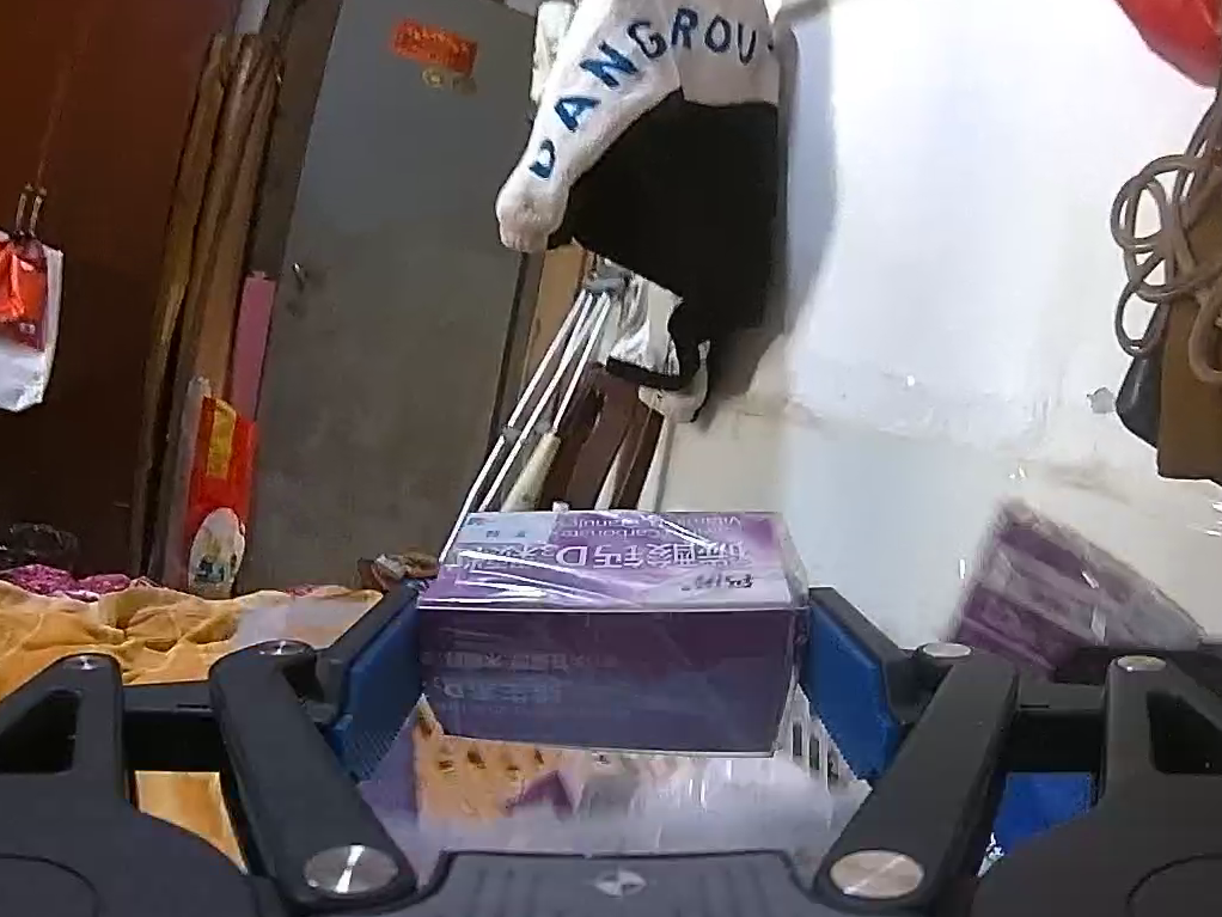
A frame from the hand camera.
distance from camera to the purple medicine box at (647, 631)? Roughly is fine. Reply in plain English.
13 centimeters or so.
Would a ruler show the purple medicine box at (647, 631) as wider than 4 centimeters?
yes
